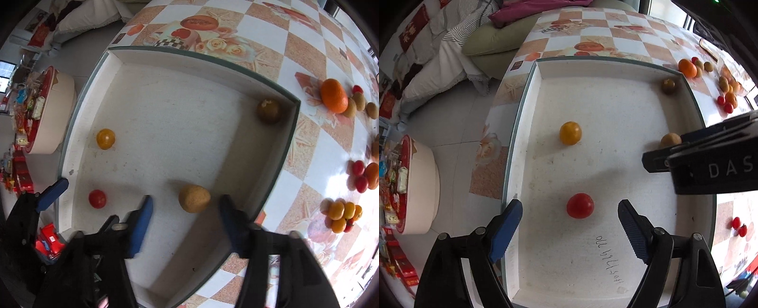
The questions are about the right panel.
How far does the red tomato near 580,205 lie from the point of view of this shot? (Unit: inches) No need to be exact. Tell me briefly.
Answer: The z-distance from the camera to the red tomato near 580,205 is 5 in.
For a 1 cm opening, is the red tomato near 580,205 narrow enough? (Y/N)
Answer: N.
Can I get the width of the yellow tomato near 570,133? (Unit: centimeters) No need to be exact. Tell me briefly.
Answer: In reality, the yellow tomato near 570,133 is 2 cm wide.
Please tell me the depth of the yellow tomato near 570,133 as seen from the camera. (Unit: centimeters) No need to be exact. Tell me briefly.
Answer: The camera sees the yellow tomato near 570,133 at a depth of 14 cm.
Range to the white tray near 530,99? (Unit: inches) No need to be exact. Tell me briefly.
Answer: Seen from the camera, the white tray near 530,99 lies at a depth of 6 in.
